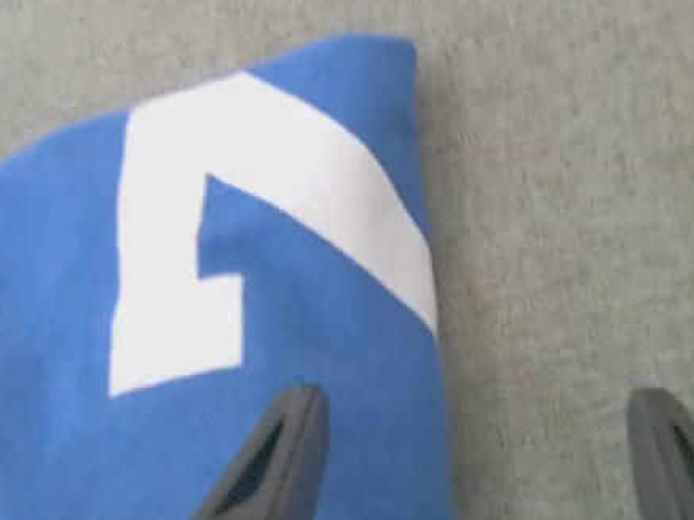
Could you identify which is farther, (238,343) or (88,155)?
(88,155)

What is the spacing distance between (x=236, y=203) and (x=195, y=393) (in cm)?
3.1

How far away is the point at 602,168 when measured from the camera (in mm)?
128

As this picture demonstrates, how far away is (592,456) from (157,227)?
0.080 meters

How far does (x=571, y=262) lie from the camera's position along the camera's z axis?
0.415ft

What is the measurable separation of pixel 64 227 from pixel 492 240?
0.077 meters

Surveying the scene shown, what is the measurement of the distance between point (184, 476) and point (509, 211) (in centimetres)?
6.7

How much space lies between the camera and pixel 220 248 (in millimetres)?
131

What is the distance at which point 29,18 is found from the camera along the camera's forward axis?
0.730 feet

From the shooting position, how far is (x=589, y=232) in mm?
127

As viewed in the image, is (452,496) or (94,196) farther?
(94,196)

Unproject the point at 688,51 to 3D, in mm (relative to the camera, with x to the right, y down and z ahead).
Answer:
(57, -35, 127)

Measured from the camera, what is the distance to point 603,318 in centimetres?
12.2

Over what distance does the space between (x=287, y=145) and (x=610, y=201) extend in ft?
0.176

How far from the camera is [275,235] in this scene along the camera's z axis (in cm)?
12.8

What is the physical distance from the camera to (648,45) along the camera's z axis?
0.131 m

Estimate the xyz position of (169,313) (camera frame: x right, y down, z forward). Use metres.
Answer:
(-0.028, 0.009, 0.130)

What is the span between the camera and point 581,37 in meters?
0.137

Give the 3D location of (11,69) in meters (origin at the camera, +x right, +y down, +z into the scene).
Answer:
(-0.084, -0.048, 0.219)

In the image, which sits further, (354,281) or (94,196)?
(94,196)

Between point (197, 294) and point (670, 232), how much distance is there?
0.249ft
